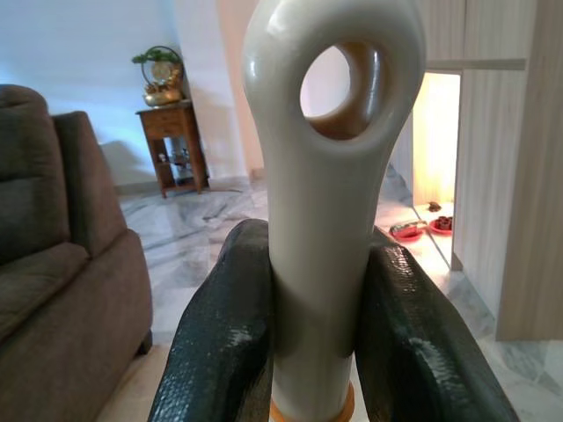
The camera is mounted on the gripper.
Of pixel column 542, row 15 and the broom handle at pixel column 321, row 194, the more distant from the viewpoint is pixel column 542, row 15.
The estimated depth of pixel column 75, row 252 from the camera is 878 millimeters.
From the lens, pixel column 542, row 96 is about 807 millimeters away.
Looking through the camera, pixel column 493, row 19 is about 932 millimeters away.
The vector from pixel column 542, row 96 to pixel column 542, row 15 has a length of 167 millimeters.
